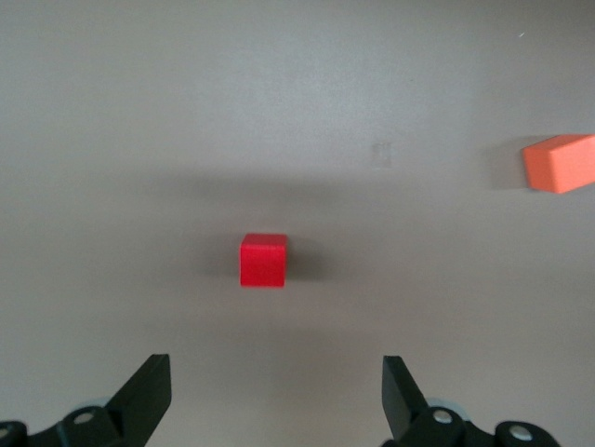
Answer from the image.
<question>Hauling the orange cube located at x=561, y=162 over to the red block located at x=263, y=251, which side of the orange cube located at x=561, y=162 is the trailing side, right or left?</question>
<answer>Right.</answer>
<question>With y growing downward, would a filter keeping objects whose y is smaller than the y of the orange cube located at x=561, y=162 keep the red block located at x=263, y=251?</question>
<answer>No.</answer>
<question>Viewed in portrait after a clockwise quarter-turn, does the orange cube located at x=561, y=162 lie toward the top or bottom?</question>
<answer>Bottom.</answer>
